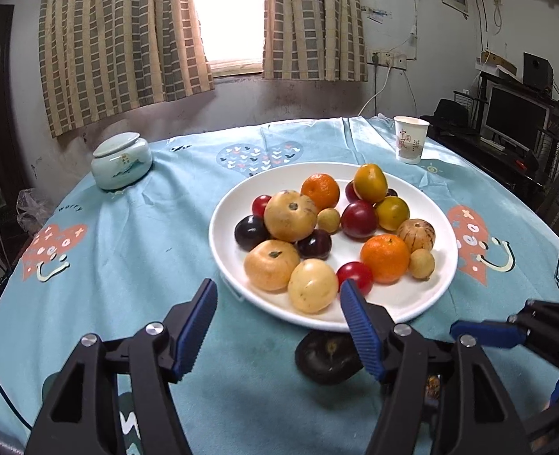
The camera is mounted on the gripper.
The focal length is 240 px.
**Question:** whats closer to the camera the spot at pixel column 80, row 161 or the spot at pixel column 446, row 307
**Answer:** the spot at pixel column 446, row 307

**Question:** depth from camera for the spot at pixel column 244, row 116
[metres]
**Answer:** ~1.002 m

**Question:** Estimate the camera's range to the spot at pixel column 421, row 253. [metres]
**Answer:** ~0.185 m

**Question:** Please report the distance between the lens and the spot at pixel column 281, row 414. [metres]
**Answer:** ~0.125 m

